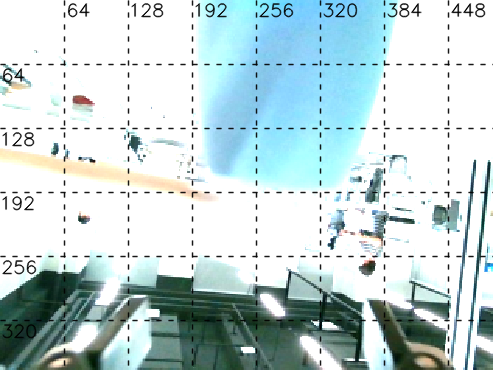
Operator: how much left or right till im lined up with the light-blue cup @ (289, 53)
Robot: Right 1.3 cm.
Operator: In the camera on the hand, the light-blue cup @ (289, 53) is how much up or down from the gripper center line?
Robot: Up 10.5 cm.
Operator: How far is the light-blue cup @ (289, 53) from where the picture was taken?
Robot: About 13.9 cm.
